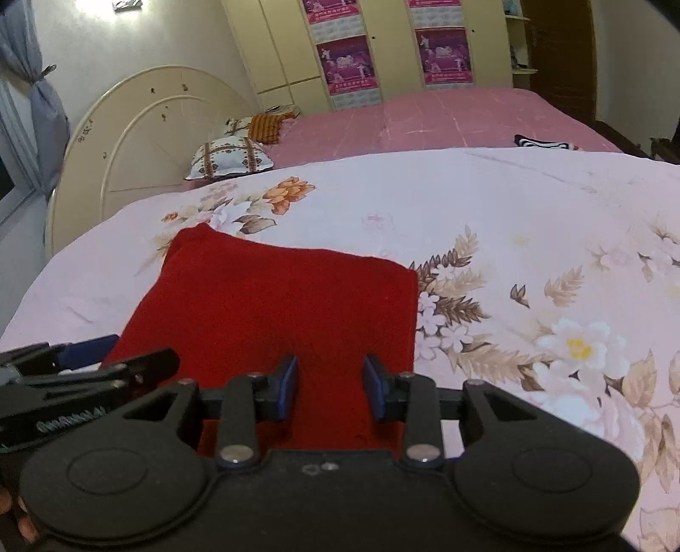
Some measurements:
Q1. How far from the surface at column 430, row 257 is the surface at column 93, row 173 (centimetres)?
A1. Best guess: 127.0 cm.

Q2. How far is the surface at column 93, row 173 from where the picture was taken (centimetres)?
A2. Roughly 90.4 cm from the viewpoint.

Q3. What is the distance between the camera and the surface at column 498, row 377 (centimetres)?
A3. The camera is 16.8 cm from the surface at column 498, row 377.

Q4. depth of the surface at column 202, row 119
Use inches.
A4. That's 60.4 in.

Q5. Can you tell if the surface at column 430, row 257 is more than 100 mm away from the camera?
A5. yes

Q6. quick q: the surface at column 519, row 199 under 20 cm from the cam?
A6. no

